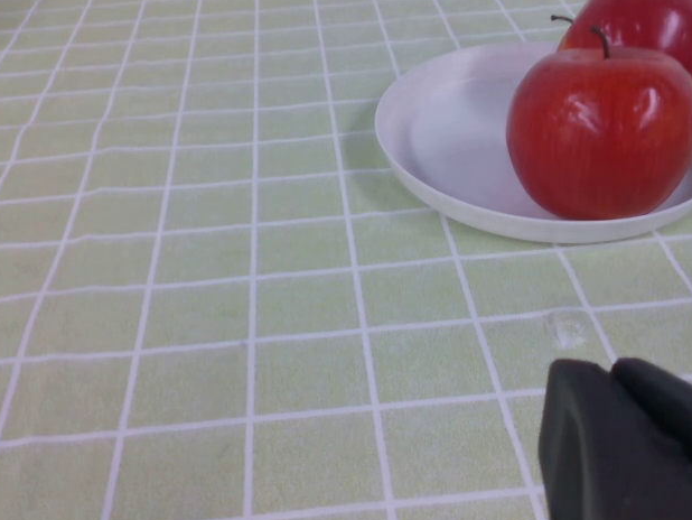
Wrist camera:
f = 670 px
Comparing how far the spot at (197, 408) and the white plate at (445, 136) are from the camera, the farther is the white plate at (445, 136).
Looking at the spot at (393, 438) and the spot at (239, 10), the one further back is the spot at (239, 10).
Looking through the camera, the spot at (440, 486) is about 23.3cm away.
Between the spot at (602, 447) and the spot at (531, 127), the more distant from the lens is the spot at (531, 127).
